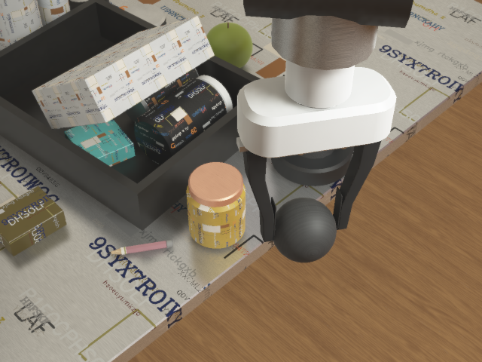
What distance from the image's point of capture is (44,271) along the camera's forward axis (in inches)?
40.46

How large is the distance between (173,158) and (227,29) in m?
0.318

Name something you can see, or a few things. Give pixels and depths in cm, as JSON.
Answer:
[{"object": "jar", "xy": [181, 118], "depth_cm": 112.0}]

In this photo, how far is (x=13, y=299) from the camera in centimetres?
99.6

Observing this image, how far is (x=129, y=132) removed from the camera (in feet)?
3.995

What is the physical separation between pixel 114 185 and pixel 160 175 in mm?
67

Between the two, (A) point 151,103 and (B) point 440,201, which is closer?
(A) point 151,103

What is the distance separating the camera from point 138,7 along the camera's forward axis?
1.411m

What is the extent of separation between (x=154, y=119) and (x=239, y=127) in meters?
0.548

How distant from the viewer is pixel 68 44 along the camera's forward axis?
1.346 metres

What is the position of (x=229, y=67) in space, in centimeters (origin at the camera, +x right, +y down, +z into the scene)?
(-1.9, -18.1, 121.9)

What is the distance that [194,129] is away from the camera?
3.715 feet

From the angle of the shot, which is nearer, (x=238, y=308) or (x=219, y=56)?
(x=219, y=56)

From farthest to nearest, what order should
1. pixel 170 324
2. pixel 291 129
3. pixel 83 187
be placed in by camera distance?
pixel 83 187, pixel 170 324, pixel 291 129

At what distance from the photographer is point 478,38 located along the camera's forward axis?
140.5 cm

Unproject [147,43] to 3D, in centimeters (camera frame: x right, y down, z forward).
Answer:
(-13.2, -19.5, 108.3)

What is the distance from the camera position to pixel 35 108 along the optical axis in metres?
1.257

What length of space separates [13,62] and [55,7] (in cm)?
13.0
